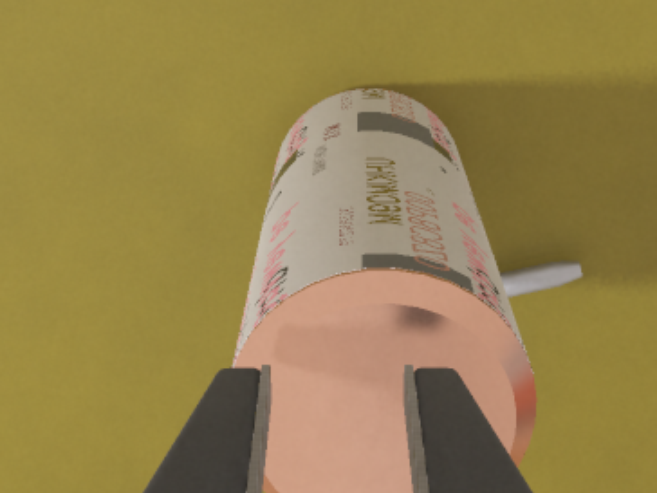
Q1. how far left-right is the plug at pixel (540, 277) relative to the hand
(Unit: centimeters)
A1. Roughly 6.0 cm right.

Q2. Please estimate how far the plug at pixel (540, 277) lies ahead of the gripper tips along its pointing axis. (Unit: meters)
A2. 0.136 m from the fingertips.

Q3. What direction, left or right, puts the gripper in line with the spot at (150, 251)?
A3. Should be left.

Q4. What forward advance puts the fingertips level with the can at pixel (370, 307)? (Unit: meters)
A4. Approximately 0.012 m.

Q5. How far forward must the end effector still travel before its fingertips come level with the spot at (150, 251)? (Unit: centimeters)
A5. Around 14.4 cm forward.

